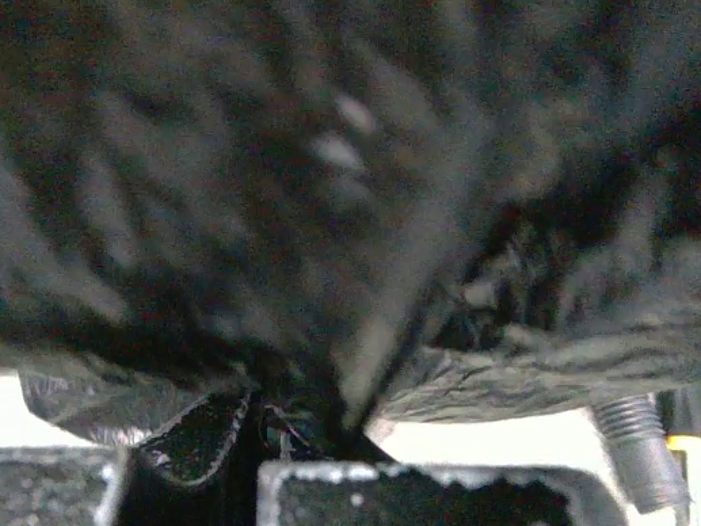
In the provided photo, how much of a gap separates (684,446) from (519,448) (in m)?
0.075

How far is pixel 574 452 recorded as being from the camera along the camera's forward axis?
0.299 metres

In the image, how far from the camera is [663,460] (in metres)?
0.281

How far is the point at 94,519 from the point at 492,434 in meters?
0.293

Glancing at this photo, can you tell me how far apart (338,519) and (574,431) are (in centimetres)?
30.3

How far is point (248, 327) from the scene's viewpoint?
122 millimetres

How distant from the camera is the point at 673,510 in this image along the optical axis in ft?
0.946

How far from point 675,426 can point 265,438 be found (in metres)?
0.272

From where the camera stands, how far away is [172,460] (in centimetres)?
7.1

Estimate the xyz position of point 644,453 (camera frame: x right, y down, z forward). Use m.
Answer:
(0.137, 0.089, 0.282)

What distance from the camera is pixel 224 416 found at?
3.51 inches

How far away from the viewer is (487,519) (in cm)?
3.2

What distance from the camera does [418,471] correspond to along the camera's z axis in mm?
34

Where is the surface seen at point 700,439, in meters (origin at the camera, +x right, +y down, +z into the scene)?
(0.166, 0.085, 0.290)

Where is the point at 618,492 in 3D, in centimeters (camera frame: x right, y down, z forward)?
(12.9, 11.2, 29.1)

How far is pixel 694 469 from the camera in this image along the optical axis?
29.8 cm
